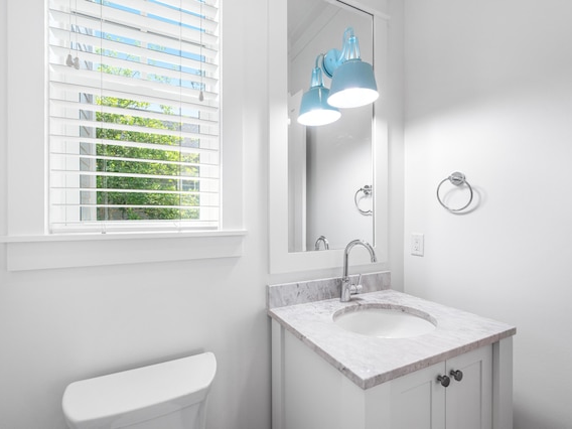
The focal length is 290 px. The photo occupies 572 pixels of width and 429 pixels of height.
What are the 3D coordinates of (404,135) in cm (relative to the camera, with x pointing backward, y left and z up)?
(-161, -66, 44)

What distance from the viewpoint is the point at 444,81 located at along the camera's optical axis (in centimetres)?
139

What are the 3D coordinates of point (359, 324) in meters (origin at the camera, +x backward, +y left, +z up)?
(-1.26, -0.32, -0.48)

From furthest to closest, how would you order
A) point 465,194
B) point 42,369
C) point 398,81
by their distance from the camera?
point 398,81, point 465,194, point 42,369

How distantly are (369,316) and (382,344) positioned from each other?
1.33ft

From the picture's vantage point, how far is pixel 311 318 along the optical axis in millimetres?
1101

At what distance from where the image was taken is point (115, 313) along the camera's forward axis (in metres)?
0.98

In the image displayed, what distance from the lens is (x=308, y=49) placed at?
52.0 inches

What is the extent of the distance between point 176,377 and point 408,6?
6.77 ft

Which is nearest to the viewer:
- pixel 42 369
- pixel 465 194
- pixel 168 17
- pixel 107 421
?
pixel 107 421

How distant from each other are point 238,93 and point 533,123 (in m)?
1.13

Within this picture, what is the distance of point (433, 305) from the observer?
125cm

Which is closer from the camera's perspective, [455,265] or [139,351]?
[139,351]

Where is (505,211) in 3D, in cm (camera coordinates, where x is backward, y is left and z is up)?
(-117, -88, 1)

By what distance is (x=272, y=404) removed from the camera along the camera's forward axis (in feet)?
3.99

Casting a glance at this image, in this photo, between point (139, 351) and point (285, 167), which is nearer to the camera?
point (139, 351)

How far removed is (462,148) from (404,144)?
0.34m

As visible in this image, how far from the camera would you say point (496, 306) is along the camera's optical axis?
1.22 m

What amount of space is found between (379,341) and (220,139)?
0.93 meters

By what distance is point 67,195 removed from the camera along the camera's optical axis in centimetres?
100

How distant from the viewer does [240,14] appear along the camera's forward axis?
3.80ft

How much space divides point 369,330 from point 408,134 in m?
1.05
